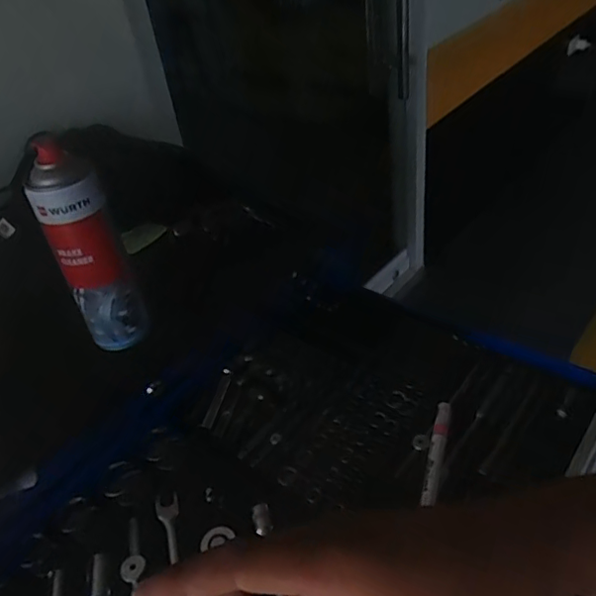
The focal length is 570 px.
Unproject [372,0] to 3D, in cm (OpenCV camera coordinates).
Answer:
(22.8, -90.9, 172.9)

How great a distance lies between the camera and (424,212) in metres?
2.18

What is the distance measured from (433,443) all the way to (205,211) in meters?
0.43

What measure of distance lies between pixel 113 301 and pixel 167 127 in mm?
591

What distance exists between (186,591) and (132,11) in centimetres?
96.3

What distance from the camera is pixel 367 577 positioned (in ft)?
0.73

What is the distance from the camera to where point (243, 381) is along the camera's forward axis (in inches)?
25.98

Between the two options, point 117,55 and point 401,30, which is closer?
point 117,55

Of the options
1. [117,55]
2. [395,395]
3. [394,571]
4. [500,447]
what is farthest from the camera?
[117,55]

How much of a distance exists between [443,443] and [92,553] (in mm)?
344

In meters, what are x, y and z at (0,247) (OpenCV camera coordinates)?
(-0.417, -0.072, 0.793)

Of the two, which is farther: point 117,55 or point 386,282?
point 386,282

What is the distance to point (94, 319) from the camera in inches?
23.23

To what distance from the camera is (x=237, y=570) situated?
0.23 m

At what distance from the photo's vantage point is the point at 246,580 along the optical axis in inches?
9.10

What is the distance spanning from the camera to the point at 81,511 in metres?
0.54

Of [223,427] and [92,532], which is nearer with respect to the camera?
[92,532]

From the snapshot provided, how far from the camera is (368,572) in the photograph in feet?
0.74

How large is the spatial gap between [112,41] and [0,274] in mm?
444

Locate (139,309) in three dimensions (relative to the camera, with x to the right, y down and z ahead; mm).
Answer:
(-168, 12, 596)

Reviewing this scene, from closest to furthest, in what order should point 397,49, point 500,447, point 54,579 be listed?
point 54,579
point 500,447
point 397,49

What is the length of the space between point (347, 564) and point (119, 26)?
0.97m

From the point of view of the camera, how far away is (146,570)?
495mm
